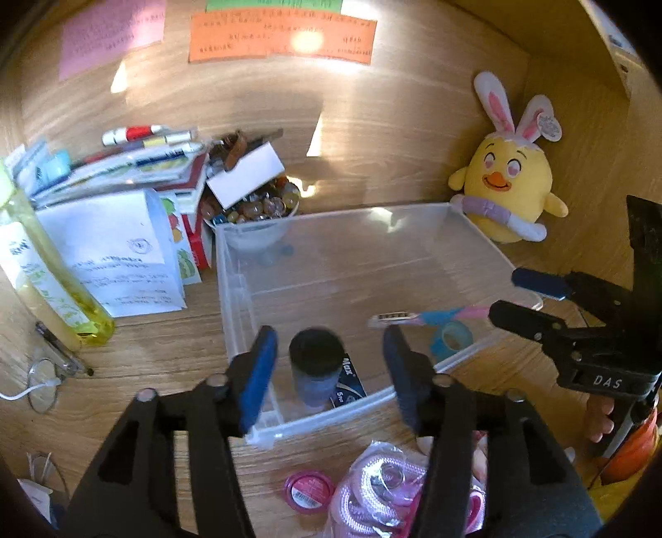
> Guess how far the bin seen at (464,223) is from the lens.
The bin seen at (464,223) sits about 25 cm away.
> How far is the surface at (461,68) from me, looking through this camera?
Around 25 cm.
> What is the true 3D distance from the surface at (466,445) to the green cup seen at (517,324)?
I can't spot any green cup.
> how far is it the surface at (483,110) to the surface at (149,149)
~47 cm
